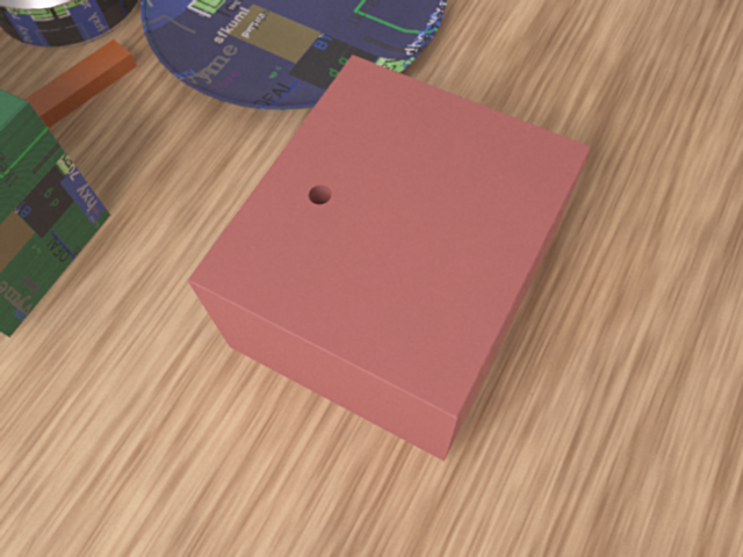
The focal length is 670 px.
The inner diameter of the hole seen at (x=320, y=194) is 0.9 centimetres.
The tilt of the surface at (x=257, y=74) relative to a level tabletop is 0°.
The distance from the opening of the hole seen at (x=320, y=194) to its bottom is 1.1 centimetres.
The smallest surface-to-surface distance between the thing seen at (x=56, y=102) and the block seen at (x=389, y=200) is 13.6 centimetres.
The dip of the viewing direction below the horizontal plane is 64°.
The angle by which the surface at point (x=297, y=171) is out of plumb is 90°.
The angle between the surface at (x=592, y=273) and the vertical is 90°.
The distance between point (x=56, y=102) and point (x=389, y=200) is 20.4 centimetres.
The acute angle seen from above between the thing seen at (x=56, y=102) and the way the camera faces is 48°.
